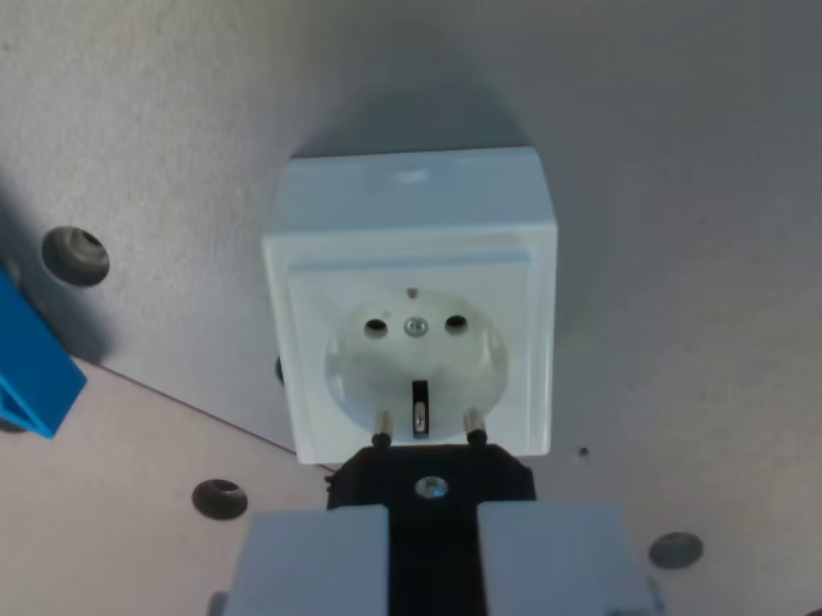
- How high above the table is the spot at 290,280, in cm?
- 4.6 centimeters
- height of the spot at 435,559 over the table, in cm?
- 11.4 centimeters
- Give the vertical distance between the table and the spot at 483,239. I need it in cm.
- 4.4 centimeters
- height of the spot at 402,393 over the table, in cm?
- 3.6 centimeters
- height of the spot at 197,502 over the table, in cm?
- 0.0 centimeters
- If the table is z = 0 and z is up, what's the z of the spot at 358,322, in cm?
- 3.3 centimeters
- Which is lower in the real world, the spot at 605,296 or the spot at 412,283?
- the spot at 605,296
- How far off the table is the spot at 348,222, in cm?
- 3.9 centimeters
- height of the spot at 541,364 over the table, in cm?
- 4.8 centimeters
